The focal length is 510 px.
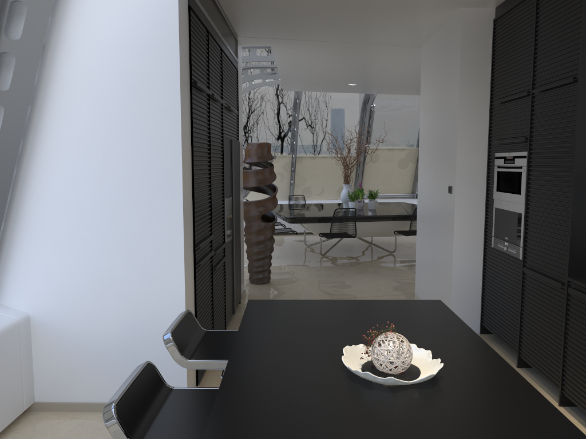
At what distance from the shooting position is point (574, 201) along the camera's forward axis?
314 cm

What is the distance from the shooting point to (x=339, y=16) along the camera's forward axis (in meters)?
4.65

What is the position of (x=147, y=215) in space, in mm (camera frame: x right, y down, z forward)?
(-879, -26, 3076)

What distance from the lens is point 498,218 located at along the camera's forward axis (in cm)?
429

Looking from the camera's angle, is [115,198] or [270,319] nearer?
[270,319]

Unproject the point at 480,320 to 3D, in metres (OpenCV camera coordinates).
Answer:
(1.73, 0.93, 4.66)

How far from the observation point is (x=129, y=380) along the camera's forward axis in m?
1.67

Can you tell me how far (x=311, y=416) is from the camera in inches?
56.4

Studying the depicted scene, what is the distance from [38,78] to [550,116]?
328 centimetres

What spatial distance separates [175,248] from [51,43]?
140 cm

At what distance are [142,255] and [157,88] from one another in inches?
39.6

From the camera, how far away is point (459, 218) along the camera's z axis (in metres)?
4.57

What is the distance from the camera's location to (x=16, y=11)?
2.96 meters

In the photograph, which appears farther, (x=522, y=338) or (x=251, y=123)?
(x=251, y=123)

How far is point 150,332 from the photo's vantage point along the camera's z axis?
316cm

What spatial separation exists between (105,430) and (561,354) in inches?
113

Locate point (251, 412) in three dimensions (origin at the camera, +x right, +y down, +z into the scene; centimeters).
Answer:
(-12, 55, 146)

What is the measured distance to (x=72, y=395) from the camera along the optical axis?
3217mm

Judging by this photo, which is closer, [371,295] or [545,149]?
[545,149]

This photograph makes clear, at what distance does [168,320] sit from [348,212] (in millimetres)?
5456

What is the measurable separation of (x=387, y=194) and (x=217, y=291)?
27.3 feet

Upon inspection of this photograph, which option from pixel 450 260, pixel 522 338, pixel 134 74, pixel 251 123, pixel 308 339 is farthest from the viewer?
pixel 251 123

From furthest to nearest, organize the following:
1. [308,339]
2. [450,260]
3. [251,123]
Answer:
[251,123], [450,260], [308,339]
